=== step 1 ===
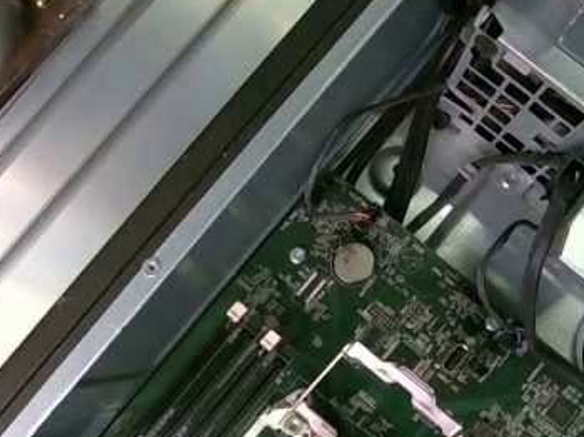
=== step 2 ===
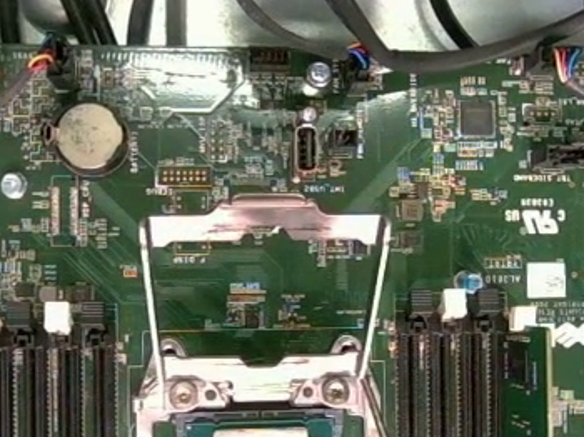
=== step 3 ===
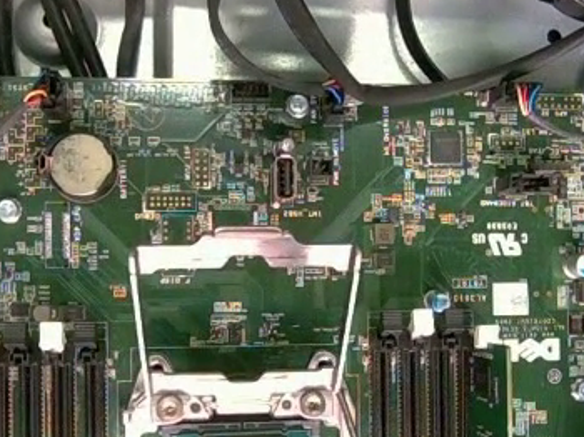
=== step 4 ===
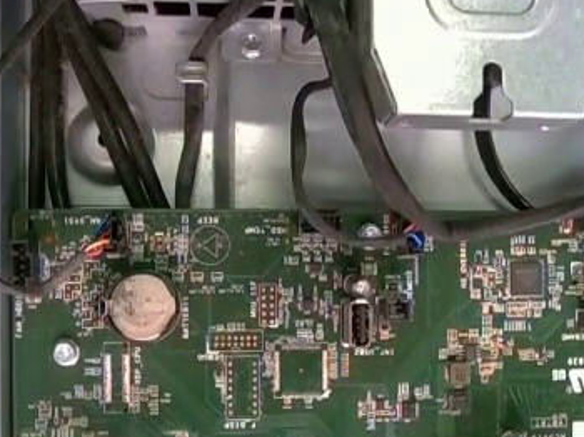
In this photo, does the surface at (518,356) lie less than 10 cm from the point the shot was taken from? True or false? false
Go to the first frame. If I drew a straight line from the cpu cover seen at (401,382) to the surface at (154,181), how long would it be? Best guess: 16.8 cm.
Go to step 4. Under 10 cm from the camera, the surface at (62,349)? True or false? false
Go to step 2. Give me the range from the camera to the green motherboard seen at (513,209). I'd say 21.6 cm.
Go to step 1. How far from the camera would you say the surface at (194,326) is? Looks like 31.9 cm.
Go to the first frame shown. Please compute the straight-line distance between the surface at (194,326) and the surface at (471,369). roughly 13.6 cm
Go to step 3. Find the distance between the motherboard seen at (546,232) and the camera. Around 23.3 cm.
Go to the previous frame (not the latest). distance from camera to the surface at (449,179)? It's 23.2 cm away.
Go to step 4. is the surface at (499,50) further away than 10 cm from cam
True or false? true
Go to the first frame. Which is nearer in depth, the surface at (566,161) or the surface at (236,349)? Should be the surface at (566,161).
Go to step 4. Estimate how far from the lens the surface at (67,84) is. Roughly 22.4 cm from the viewpoint.
